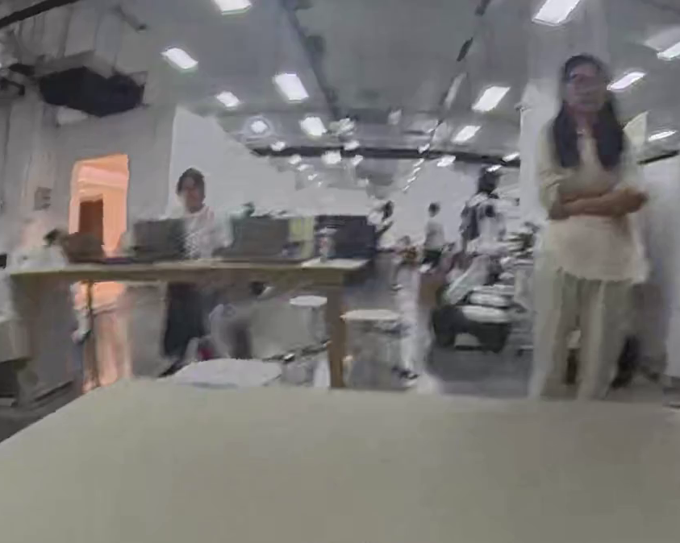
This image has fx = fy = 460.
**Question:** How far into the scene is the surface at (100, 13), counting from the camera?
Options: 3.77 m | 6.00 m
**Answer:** 6.00 m

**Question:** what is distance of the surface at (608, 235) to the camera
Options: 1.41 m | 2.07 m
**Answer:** 1.41 m

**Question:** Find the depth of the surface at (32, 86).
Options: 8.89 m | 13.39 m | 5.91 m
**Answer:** 5.91 m

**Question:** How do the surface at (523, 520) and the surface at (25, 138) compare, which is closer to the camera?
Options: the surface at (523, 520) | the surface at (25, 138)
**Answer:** the surface at (523, 520)

